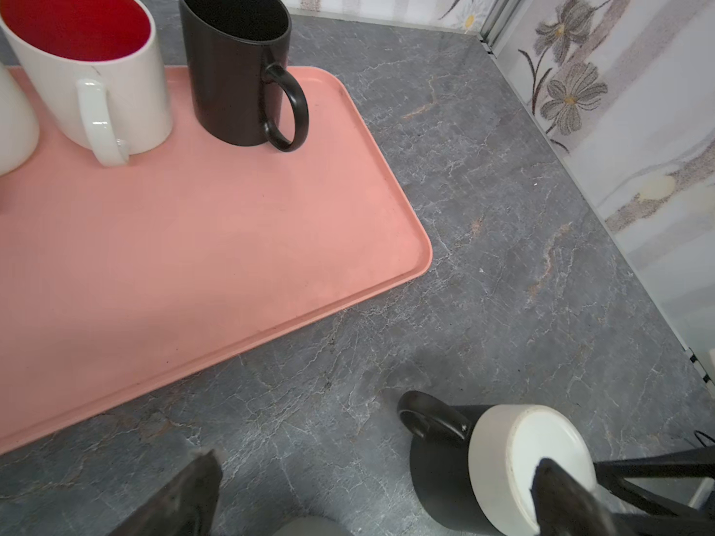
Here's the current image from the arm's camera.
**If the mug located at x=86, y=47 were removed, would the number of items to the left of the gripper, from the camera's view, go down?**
yes

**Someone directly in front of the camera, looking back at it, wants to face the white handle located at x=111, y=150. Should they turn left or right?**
right

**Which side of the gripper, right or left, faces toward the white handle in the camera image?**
left

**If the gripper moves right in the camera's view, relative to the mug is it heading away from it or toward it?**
away from it

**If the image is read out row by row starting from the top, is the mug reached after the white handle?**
no

